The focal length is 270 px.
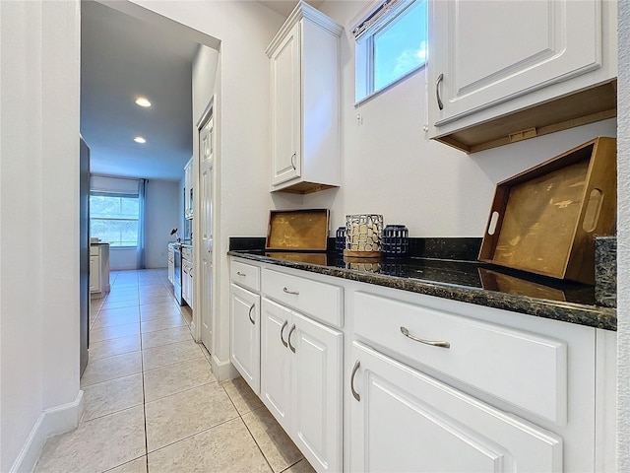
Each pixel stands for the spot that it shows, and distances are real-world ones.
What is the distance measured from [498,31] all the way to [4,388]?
2038mm

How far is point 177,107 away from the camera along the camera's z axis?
376 cm

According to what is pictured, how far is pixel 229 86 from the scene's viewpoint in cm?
190

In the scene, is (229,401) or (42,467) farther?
(229,401)

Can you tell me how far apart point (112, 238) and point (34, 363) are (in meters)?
7.68

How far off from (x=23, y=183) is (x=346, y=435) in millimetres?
1650

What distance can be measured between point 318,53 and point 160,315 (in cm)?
331

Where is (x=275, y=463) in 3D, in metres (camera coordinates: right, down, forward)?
(-0.17, 0.99, 1.18)

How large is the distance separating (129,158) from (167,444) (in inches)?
250

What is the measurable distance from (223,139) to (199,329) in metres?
1.75

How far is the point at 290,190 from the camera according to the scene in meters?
2.09

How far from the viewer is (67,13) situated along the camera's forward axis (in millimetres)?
1406

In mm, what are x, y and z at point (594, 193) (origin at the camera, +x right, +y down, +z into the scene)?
(627, -96, 606)

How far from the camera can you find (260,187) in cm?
202

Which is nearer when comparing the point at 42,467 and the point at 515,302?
the point at 515,302

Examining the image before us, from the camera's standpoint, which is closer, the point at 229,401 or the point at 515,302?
the point at 515,302

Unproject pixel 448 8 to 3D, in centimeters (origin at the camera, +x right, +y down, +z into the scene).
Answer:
(45, -77, 91)

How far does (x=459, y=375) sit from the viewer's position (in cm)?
55

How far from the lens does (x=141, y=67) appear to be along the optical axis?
2824mm

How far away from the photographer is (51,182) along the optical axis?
138 cm

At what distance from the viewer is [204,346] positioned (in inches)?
96.3

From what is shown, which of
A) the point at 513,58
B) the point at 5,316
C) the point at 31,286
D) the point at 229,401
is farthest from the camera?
the point at 229,401

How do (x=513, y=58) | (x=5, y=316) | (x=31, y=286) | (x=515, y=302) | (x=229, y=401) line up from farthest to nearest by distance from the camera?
(x=229, y=401) → (x=31, y=286) → (x=5, y=316) → (x=513, y=58) → (x=515, y=302)
